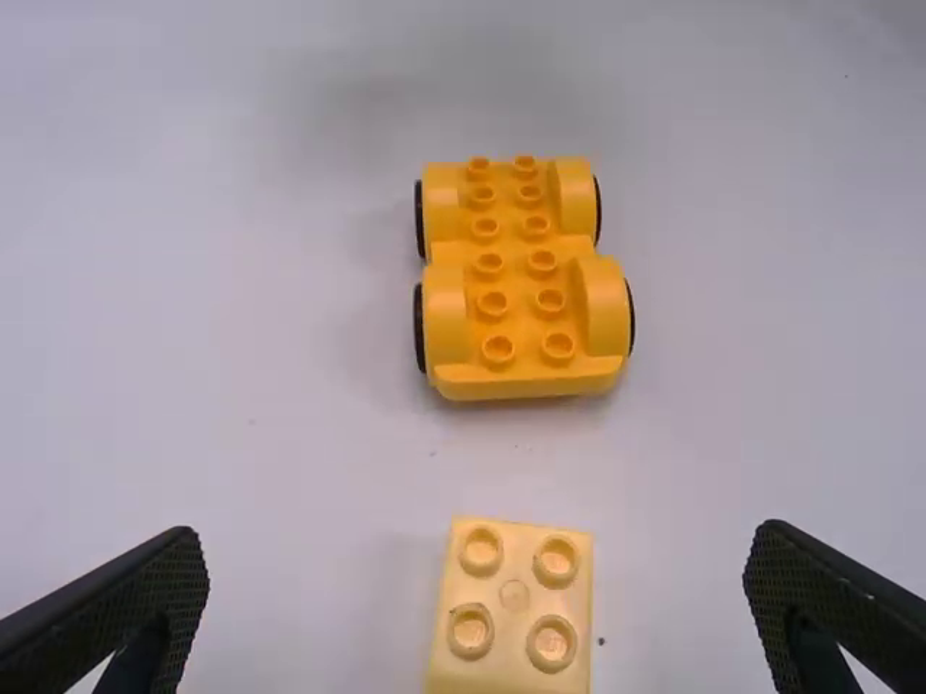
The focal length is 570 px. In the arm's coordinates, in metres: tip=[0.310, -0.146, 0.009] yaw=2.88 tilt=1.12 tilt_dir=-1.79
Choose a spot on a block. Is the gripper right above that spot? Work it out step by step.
Block: at (511, 606)
Where the gripper would land: (489, 602)
Gap right in the picture ≈ 0.004 m
Gap up in the picture ≈ -0.001 m
Picture right, in the arm's axes = (cos(yaw), sin(yaw)) = (cos(2.88), sin(2.88)) = (-0.966, 0.259)
Picture up, in the arm's axes = (-sin(yaw), cos(yaw)) = (-0.259, -0.966)
Move = gap right × picture right + gap up × picture up = 0.004 × (-0.966, 0.259) + (-0.001) × (-0.259, -0.966) = (-0.004, 0.002) m
New position = tip + move = (0.310, -0.146) + (-0.004, 0.002) = (0.306, -0.144) m
Distance to move = √((-0.004)² + 0.002²) = 0.004 m
Lined up (within 0.02 m)? 0.004 < 0.02, so yes
